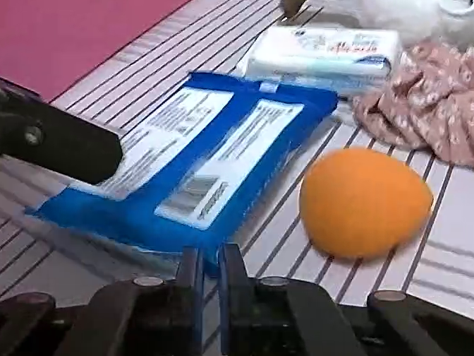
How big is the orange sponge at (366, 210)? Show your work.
Physical size ≈ 3.9 cm
Opposite edges: (366, 148), (366, 257)
Size in the image = 257 − 148 = 109 px
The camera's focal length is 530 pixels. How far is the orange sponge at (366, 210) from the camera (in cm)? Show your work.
Distance from the camera = focal length × physical size ÷ size in the image = 530 × 3.9 ÷ 109 = 19.0 cm
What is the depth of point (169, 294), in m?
0.10
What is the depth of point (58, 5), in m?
0.28
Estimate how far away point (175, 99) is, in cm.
26.5
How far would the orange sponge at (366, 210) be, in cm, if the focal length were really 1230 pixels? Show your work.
Distance from the camera = focal length × physical size ÷ size in the image = 1230 × 3.9 ÷ 109 = 44.0 cm
